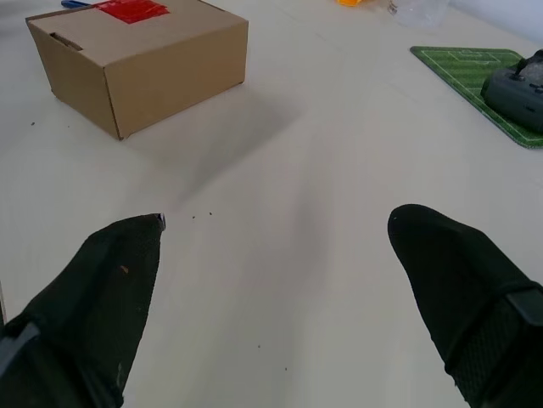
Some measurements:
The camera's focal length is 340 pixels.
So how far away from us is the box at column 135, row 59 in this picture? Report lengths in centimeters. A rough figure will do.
24
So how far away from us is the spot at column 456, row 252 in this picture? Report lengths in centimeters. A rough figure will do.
7
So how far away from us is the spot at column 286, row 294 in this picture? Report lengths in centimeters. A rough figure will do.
19
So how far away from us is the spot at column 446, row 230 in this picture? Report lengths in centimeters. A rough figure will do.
7
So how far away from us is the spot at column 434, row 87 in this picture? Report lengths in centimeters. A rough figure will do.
42
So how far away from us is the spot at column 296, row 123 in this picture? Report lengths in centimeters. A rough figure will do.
32
